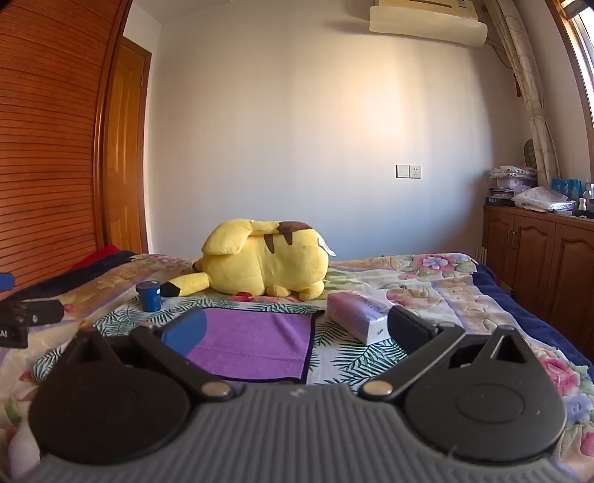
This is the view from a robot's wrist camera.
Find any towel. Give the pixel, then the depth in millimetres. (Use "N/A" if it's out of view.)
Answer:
256,342, 477 mm
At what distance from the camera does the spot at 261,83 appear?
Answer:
From the lens, the spot at 261,83 is about 1616 mm away.
